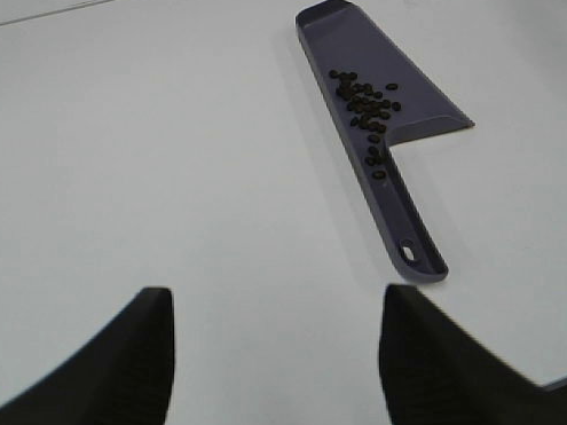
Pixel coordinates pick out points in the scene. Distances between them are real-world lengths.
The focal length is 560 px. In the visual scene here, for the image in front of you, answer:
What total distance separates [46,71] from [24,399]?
23.36 inches

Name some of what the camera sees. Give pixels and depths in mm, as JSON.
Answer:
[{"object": "dustpan", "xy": [415, 117], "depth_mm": 516}, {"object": "beans", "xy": [368, 112], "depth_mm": 517}]

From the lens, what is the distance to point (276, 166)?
495 mm

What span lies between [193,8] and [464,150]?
1.193ft

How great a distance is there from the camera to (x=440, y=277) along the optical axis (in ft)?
1.333

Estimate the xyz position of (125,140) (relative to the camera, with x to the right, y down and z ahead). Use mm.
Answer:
(-149, -68, 527)

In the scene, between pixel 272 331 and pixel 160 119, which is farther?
pixel 160 119

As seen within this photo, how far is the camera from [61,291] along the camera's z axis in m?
0.431

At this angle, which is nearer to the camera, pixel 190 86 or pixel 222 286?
pixel 222 286

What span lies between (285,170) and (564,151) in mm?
236

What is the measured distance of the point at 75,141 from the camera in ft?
1.739

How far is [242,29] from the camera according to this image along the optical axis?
626 millimetres

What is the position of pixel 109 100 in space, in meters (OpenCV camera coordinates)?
(-0.176, -0.113, 0.564)

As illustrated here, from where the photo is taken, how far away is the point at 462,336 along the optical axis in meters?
0.097

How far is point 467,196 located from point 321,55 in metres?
0.218

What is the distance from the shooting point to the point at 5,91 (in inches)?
22.97

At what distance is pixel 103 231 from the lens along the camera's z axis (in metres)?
0.463

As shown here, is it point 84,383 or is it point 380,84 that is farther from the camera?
point 380,84
